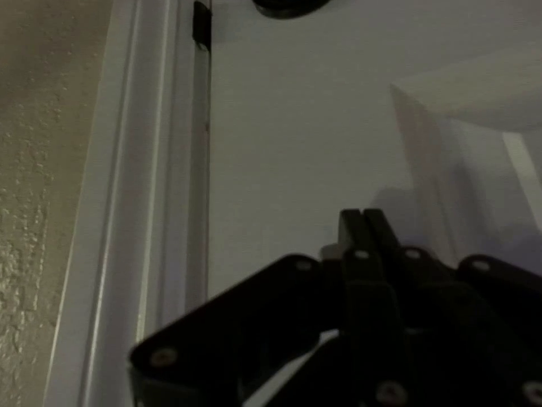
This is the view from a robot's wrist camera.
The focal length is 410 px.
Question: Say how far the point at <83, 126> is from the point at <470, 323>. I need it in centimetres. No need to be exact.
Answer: Approximately 26 centimetres.

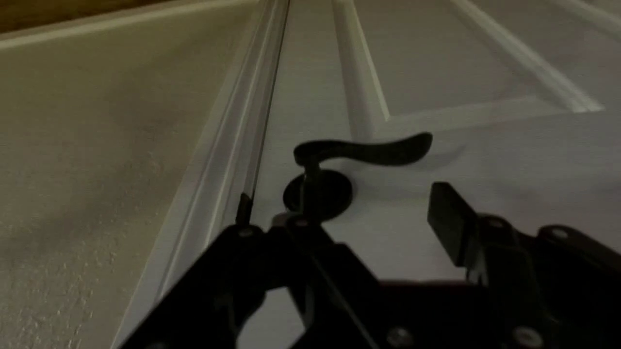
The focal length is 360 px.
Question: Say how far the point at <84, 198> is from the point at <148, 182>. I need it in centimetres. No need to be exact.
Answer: Approximately 6 centimetres.

